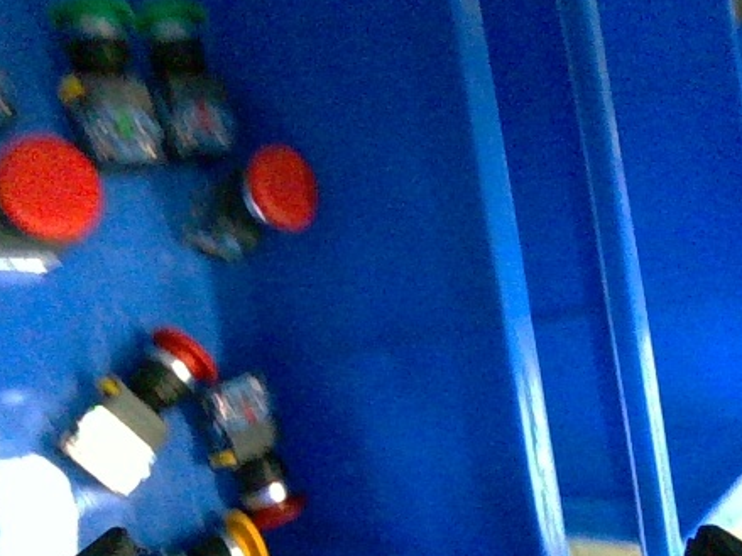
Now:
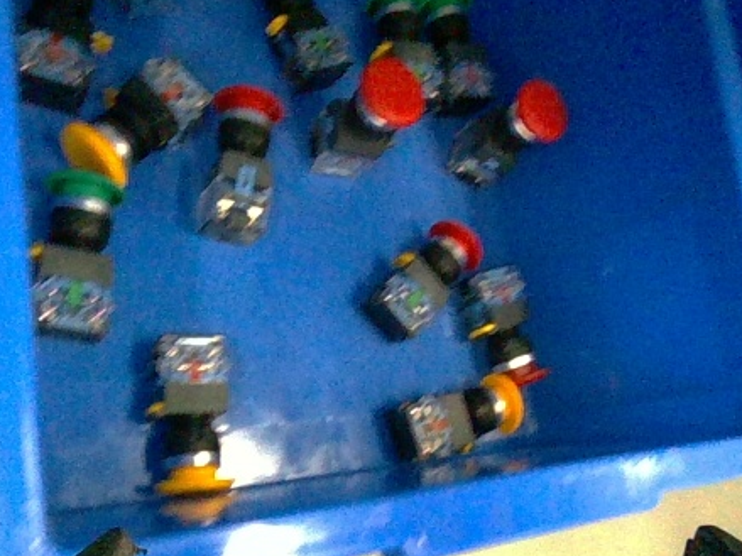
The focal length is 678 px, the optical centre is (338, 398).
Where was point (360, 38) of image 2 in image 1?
[47, 63]
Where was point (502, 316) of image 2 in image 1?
[246, 441]
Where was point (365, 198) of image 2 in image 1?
[58, 294]
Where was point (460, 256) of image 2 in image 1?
[187, 370]
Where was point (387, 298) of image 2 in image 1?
[84, 443]
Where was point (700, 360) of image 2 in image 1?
[460, 527]
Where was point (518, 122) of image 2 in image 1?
[255, 202]
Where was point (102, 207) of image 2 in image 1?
out of view
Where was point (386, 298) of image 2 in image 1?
[81, 443]
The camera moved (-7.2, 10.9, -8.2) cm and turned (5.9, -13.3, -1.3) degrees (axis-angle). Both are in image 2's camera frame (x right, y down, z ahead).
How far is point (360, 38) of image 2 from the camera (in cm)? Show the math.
In image 1: (47, 63)
Lens distortion: small
Corrected for the turn = (47, 63) rotated by (-5.9, 13.3, 1.3) degrees = (233, 160)
Disparity in x = 233 - 360 = -127 px
Pixels from centre = 233 - 338 = -105 px
Depth = (focal length * move right - pixels from centre * move ahead) / disparity = (678 * (-7.2) - (-105) * (-8.2)) / (-127) = (-4881.6 - 861) / (-127) = -5742.6 / (-127) = 45.2 cm
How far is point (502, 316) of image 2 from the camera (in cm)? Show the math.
In image 1: (246, 441)
Lens distortion: small
Corrected for the turn = (246, 441) rotated by (-5.9, 13.3, 1.3) degrees = (402, 511)
Disparity in y = 511 - 316 = 195 px
Pixels from centre = 511 - 398 = 113 px
Depth = (focal length * move down - pixels from centre * move ahead) / disparity = (678 * 10.9 - 113 * (-8.2)) / 195 = (7390.2 - (-926.6)) / 195 = 8316.8 / 195 = 42.7 cm
